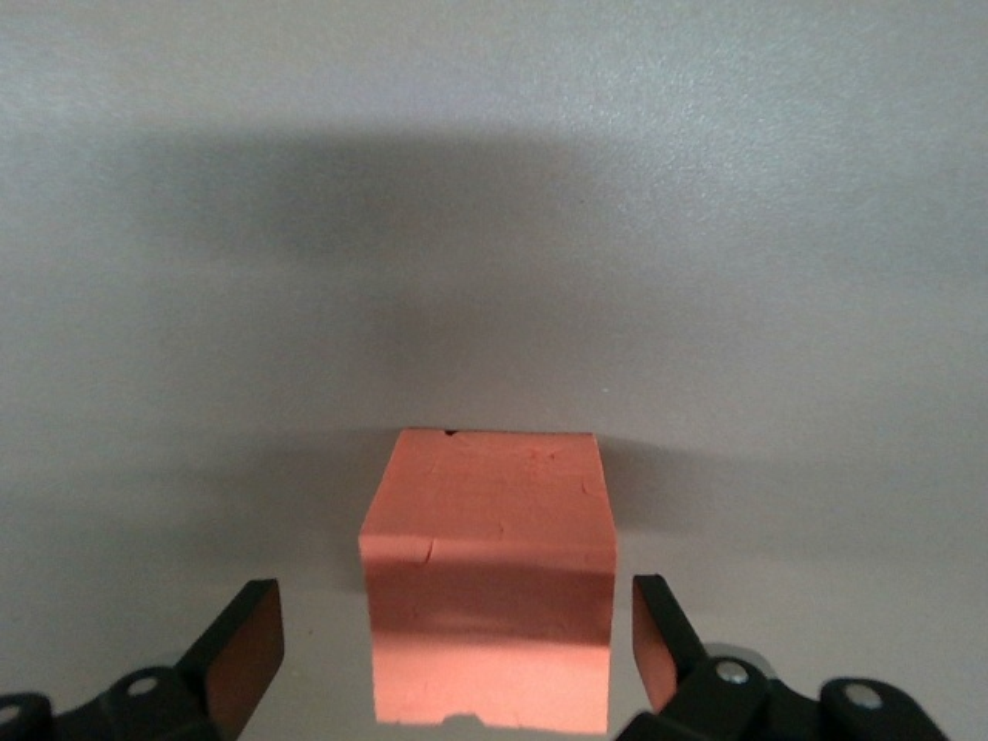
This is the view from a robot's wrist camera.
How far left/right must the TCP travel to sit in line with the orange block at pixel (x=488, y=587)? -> right 8 mm
